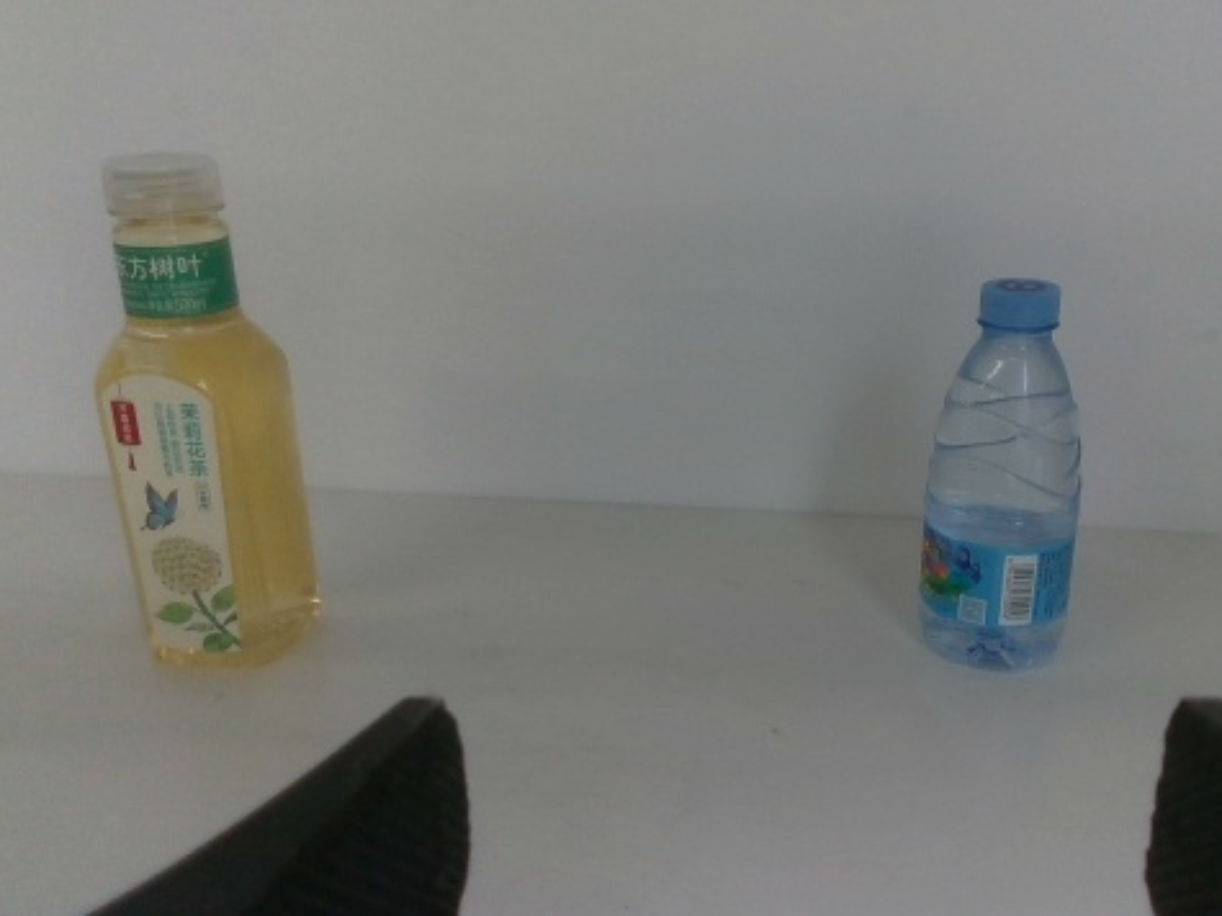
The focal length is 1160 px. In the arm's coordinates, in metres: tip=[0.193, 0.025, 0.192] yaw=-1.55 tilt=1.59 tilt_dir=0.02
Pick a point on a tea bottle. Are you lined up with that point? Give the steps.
Tea bottle: at (191, 441)
Going straight down, the gripper lands: below the picture
Offset right in the picture: about -0.221 m
Offset up in the picture: about 0.322 m
Picture right, in the arm's axes = (cos(yaw), sin(yaw)) = (cos(-1.55), sin(-1.55)) = (0.021, -1.000)
Picture up, in the arm's axes = (-sin(yaw), cos(yaw)) = (1.000, 0.021)
Move = offset right * picture right + offset up * picture up = -0.221 * (0.021, -1.000) + 0.322 * (1.000, 0.021) = (0.317, 0.228) m
Target = tip + move = (0.193, 0.025) + (0.317, 0.228) = (0.510, 0.253) m
Distance to move = sqrt(0.317^2 + 0.228^2) = 0.390 m
Lined up (within 0.02 m)? 0.390 >= 0.02, so no
